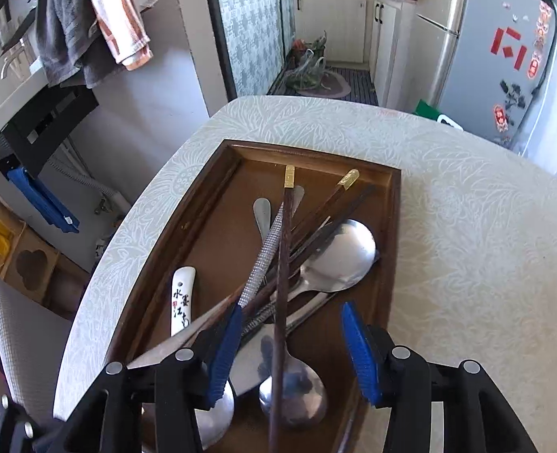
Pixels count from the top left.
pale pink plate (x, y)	pale pink plate not found
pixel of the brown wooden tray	column 392, row 252
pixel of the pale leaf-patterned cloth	column 475, row 231
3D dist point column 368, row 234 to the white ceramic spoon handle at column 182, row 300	0.135 metres
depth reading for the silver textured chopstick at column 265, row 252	0.161 metres
